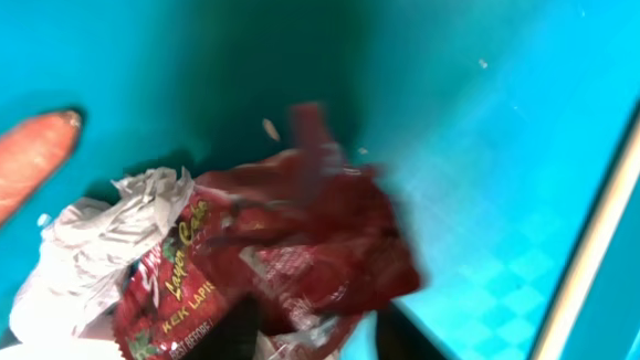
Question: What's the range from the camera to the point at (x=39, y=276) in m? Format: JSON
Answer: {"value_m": 0.115}

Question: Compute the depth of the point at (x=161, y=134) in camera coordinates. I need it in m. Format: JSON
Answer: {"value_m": 0.112}

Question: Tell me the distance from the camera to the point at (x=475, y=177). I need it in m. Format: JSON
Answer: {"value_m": 0.112}

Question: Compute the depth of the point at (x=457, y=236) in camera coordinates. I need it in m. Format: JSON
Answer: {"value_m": 0.124}

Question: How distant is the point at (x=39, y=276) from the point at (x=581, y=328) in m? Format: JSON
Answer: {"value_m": 0.197}

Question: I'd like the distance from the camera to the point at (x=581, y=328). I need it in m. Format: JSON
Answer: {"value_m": 0.139}

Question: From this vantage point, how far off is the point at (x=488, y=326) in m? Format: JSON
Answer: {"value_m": 0.145}

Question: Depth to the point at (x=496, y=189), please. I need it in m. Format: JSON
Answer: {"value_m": 0.114}

